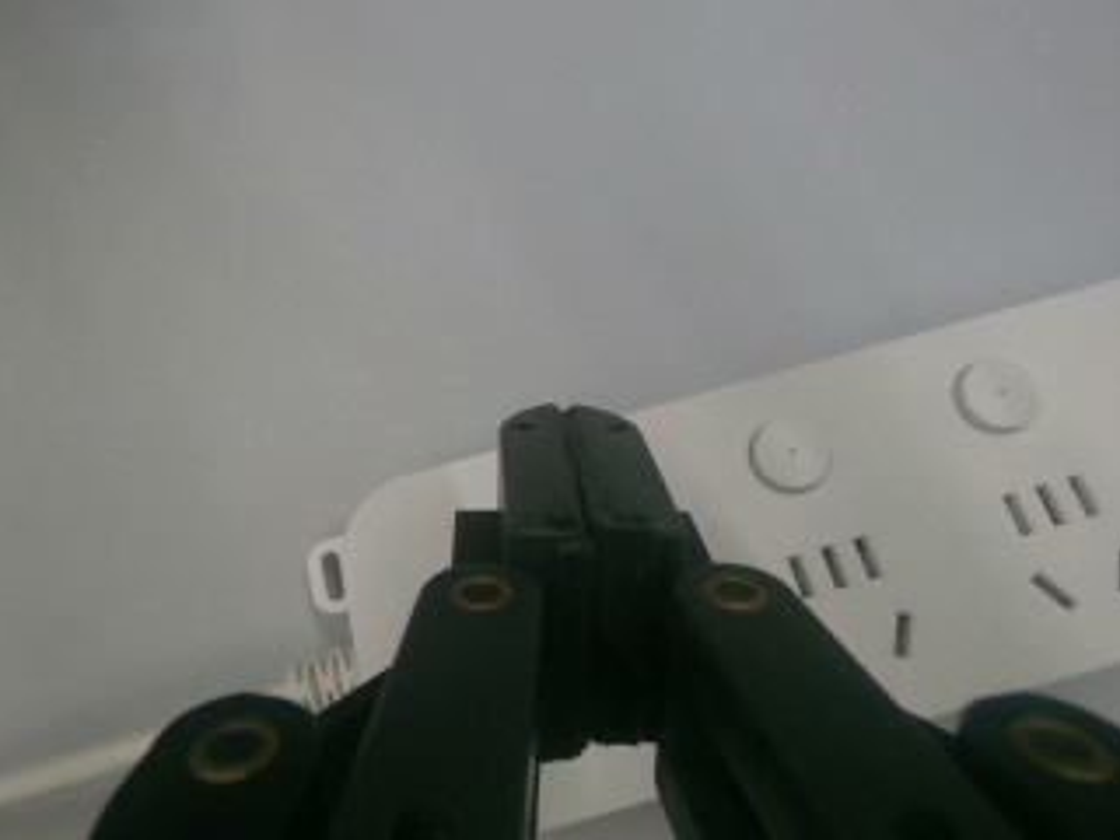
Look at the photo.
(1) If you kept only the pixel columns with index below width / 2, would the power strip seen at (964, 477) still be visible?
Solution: no
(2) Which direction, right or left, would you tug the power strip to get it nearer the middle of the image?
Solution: left
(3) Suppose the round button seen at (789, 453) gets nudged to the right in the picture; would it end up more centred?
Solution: no
